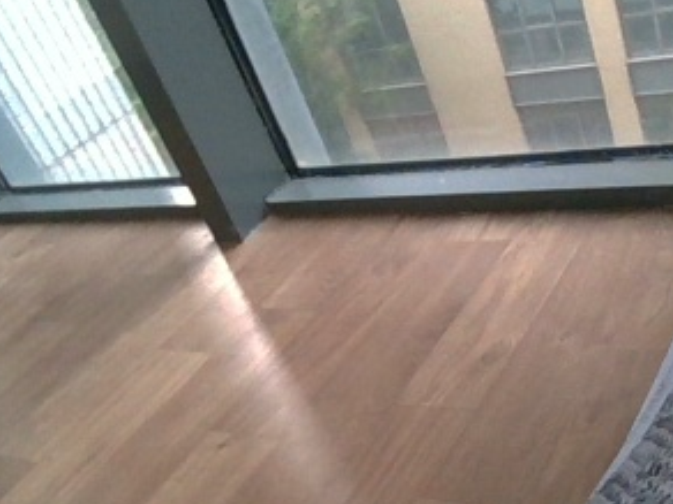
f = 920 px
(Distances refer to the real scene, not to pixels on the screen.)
| distance between the spot at pixel <561, 454> and the spot at pixel <220, 348> | 60.0 centimetres. |
| closest between the spot at pixel <280, 252> and the spot at pixel <545, 415> | The spot at pixel <545, 415>. |
| farther target (the spot at pixel <561, 454>, the spot at pixel <192, 477>) | The spot at pixel <192, 477>. |
| the spot at pixel <333, 431> camera distance | 106.8 centimetres. |
| sensor-to-spot at pixel <220, 348> distance | 134.2 centimetres. |
| point-to-point distance the spot at pixel <545, 415>–the spot at pixel <280, 252> | 70.2 centimetres. |
